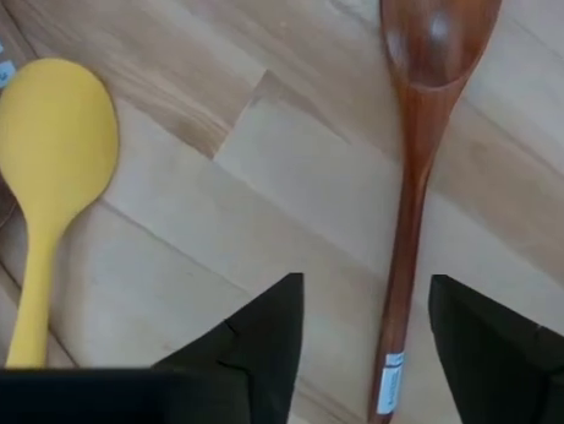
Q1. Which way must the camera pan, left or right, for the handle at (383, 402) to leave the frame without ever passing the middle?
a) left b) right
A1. a)

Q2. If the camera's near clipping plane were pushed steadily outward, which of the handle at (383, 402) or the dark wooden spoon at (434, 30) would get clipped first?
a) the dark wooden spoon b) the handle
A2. a)

